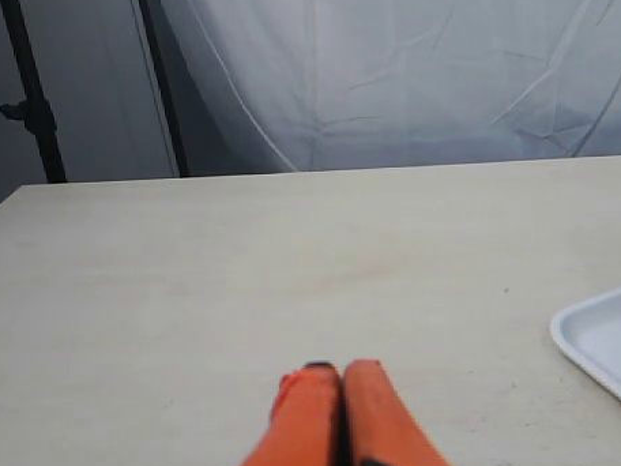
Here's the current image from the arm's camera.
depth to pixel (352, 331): 19 inches
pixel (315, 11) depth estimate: 29 inches
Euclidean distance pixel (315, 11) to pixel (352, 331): 16 inches
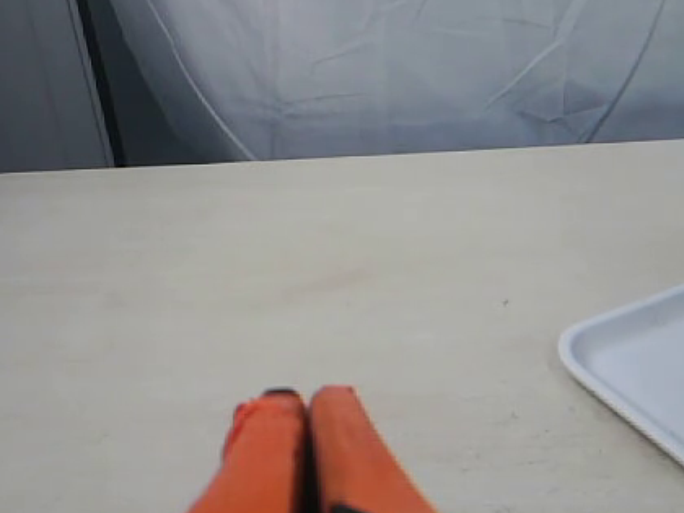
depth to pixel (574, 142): 32 inches
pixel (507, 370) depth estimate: 18 inches
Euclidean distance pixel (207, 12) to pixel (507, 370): 19 inches
